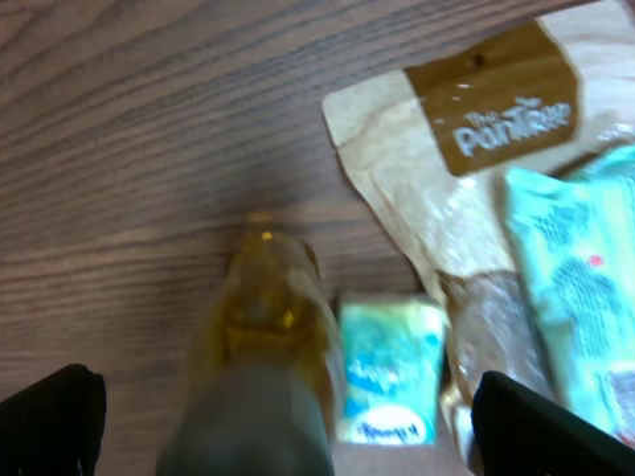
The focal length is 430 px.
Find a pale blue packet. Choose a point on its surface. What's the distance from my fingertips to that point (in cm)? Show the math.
Where the fingertips would meet: pixel (280, 390), depth ≈ 9.5 cm
Pale blue packet: pixel (393, 324), depth ≈ 20.3 cm
Forward = object depth − fingertip depth = 20.3 − 9.5 = 10.8 cm
Right of the fingertips ≈ 5.3 cm
Down from the fingertips ≈ 0.7 cm
Straight-line distance = √(forward² + right² + down²) = √(10.8² + 5.3² + 0.7²) = 12.1 cm
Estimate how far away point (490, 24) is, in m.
0.214
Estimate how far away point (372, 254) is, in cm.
22.8
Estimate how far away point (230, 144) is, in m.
0.222
